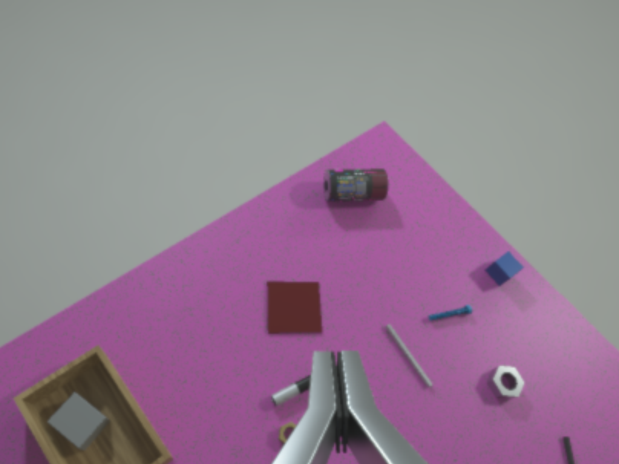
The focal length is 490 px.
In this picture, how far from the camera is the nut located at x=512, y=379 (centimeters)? 44.2 centimeters
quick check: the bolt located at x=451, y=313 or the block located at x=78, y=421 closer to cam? The block
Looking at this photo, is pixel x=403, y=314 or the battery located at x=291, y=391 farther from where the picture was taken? Pixel x=403, y=314
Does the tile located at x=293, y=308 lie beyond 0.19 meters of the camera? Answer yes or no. Yes
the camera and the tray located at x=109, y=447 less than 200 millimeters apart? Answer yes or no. No
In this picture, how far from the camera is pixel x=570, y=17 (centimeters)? 222.8 centimeters
